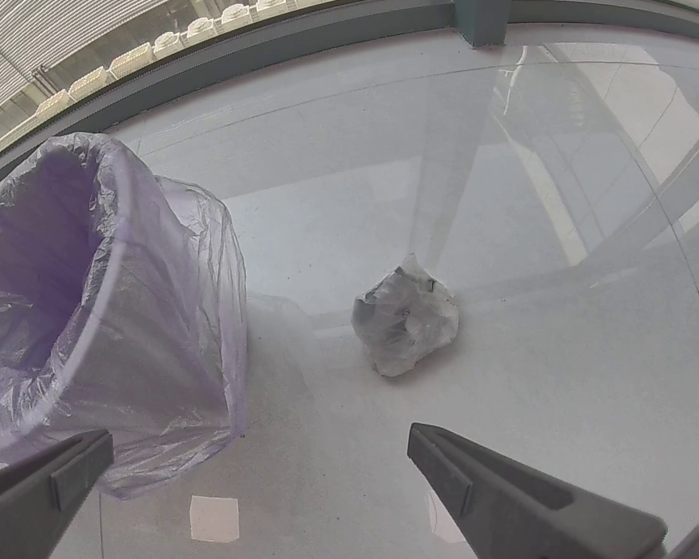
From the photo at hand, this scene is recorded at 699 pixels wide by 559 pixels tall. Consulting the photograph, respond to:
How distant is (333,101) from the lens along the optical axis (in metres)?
0.465

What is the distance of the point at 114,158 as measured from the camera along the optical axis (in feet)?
0.489

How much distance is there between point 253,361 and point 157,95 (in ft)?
1.797

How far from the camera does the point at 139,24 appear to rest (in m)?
0.429

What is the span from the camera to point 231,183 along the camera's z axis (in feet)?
1.396

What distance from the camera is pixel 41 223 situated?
186mm

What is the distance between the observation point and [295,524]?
273mm

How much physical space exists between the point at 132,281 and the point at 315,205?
29.2 centimetres

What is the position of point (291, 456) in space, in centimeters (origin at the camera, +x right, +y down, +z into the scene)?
(-5.0, 17.6, 29.9)

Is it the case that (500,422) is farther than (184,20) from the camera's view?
No

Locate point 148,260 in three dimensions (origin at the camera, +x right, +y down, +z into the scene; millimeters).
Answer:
(-97, -9, 138)

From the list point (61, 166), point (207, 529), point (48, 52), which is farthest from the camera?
point (48, 52)

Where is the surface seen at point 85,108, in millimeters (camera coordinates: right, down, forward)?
(-553, -385, 500)

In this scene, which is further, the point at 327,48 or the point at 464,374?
the point at 327,48

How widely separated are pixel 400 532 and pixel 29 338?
386 mm

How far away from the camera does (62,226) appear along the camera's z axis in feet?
0.645

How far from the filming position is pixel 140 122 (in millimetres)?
515

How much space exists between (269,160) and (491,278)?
12.66 inches

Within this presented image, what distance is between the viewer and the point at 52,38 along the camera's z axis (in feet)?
1.208

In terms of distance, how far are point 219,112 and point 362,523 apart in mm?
608

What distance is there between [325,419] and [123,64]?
2.475 feet

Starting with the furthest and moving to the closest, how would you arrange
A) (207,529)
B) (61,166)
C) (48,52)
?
(48,52) → (207,529) → (61,166)
